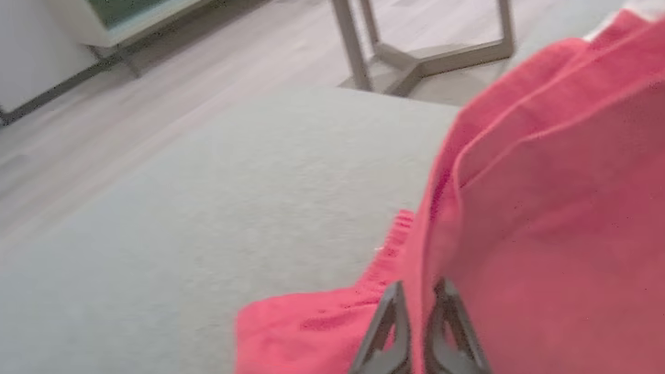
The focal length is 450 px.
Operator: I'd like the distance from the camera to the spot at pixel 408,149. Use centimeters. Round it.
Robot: 34cm
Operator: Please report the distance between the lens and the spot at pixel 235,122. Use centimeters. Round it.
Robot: 50cm
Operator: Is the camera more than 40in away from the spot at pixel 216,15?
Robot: yep
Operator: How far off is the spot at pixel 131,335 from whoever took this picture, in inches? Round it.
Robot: 11in
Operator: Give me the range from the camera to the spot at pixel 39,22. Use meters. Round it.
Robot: 2.17m
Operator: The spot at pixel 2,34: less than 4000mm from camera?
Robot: yep
